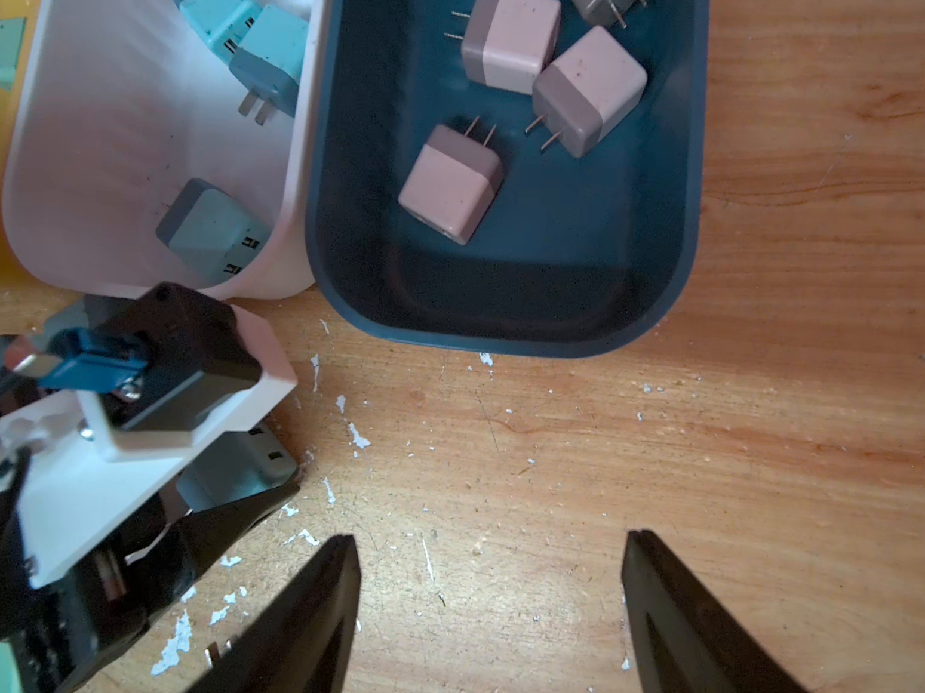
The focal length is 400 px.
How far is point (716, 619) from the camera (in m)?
0.068
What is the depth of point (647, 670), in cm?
8.1
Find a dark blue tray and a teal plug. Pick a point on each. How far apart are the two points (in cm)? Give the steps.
Dark blue tray: at (568, 273), depth ≈ 22.4 cm
Teal plug: at (218, 8), depth ≈ 24.0 cm
Difference in the image plane ≈ 25.6 cm
Depth difference = 24.0 - 22.4 = 1.6 cm
Total distance = sqrt(difference in the image plane^2 + depth difference^2) = sqrt(25.6^2 + 1.6^2) = 25.6 cm
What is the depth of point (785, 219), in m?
0.214
